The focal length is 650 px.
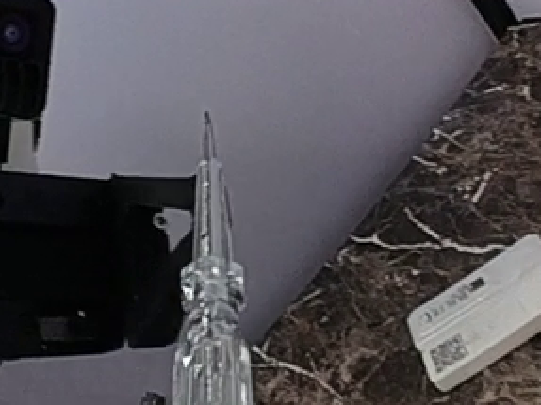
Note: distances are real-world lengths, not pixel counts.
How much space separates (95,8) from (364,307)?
396 millimetres

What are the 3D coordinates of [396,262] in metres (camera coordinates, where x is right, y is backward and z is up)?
(0.125, -0.632, -0.060)

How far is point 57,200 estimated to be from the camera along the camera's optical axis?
0.234 m

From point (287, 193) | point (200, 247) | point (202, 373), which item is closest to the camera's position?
point (202, 373)

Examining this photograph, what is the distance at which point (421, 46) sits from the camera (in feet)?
2.572

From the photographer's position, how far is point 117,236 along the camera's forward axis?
0.240m

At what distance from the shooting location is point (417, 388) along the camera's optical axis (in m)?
0.504

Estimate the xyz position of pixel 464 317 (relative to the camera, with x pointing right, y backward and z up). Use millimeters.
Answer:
(154, -494, -92)

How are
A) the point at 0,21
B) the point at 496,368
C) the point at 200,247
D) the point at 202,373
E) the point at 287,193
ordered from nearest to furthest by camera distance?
the point at 202,373
the point at 200,247
the point at 0,21
the point at 496,368
the point at 287,193

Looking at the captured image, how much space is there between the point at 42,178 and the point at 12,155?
0.028 metres

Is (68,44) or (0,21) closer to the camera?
(0,21)

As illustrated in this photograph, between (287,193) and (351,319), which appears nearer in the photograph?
(351,319)

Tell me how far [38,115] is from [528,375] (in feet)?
1.243

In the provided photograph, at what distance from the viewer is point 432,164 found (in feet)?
2.292

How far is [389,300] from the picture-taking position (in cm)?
60.0

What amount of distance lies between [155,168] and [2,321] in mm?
457

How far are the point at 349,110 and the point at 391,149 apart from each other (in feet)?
0.257

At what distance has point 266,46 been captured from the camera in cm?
69.2

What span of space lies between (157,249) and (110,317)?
0.122 ft

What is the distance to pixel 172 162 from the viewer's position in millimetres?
667

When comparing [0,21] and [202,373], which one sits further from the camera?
[0,21]

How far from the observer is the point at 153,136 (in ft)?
2.147

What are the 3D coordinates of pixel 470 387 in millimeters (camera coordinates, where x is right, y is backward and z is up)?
(153, -468, -143)
